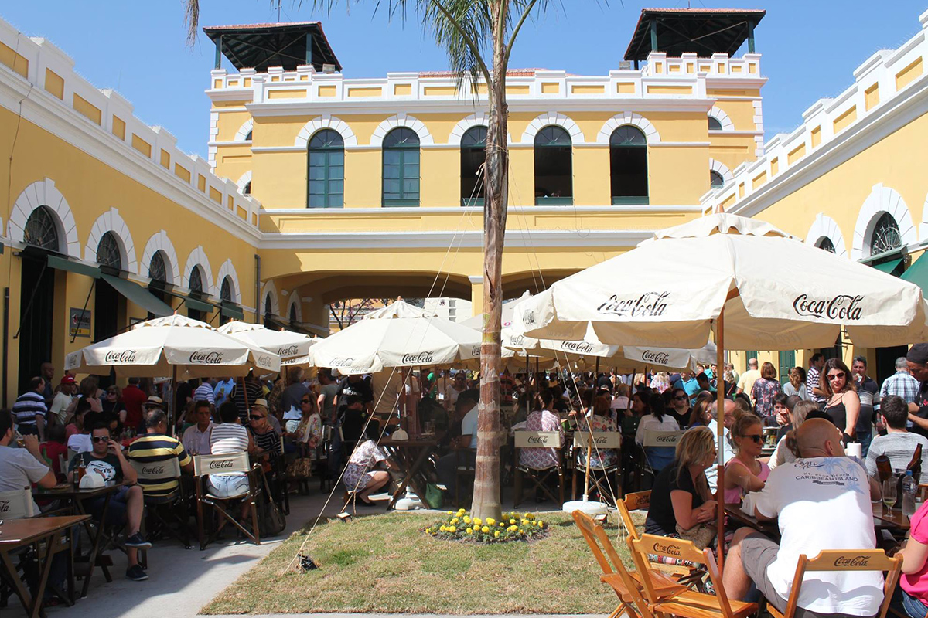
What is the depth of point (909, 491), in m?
4.82
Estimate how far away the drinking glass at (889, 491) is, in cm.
516.4
